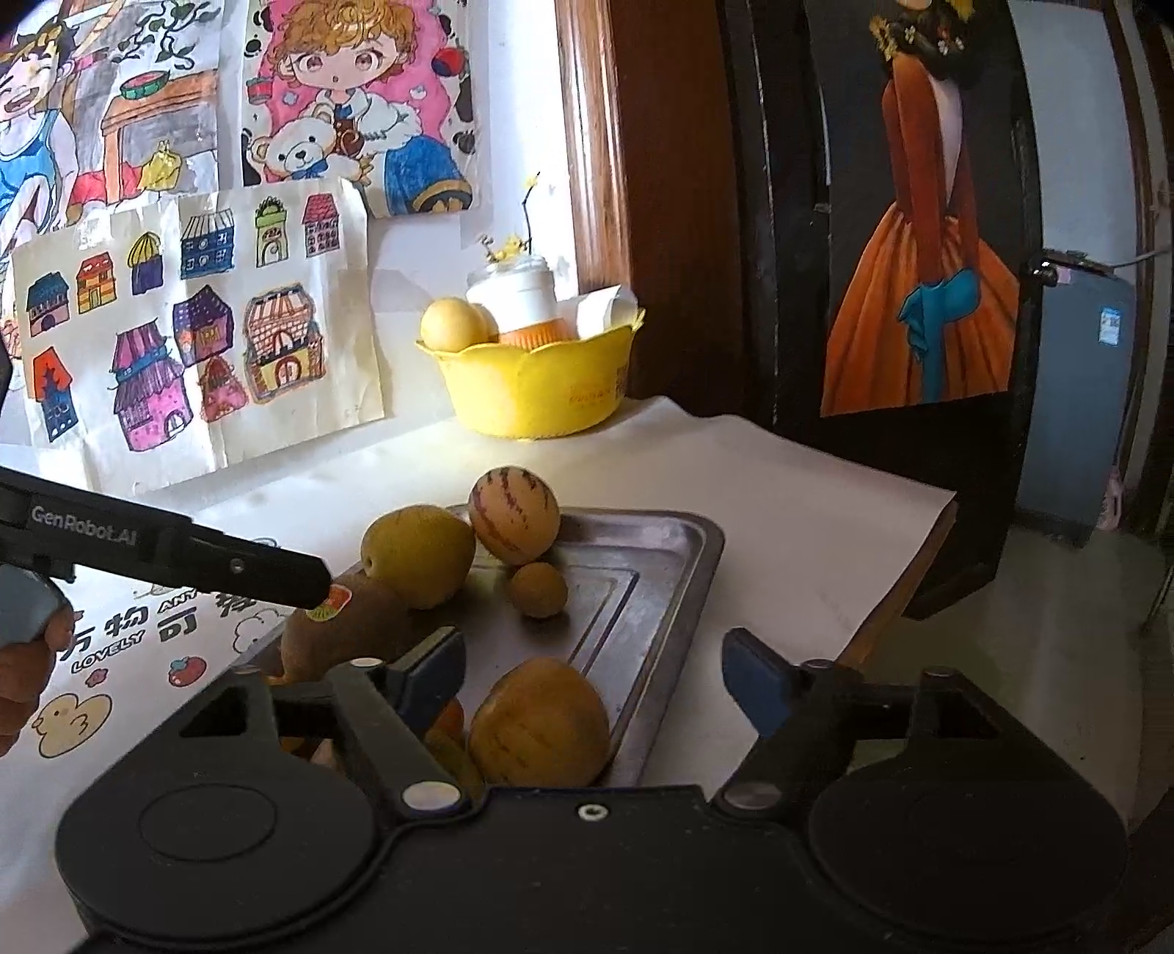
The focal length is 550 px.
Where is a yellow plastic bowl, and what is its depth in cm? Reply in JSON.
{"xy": [560, 389], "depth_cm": 45.8}
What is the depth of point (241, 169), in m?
0.361
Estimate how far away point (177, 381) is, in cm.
38.4
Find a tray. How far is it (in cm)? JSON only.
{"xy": [637, 571], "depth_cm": 29.5}
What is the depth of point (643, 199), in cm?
52.4
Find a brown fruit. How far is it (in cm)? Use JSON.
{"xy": [540, 730], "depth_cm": 14.9}
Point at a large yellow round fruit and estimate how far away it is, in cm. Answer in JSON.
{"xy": [417, 551], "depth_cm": 26.3}
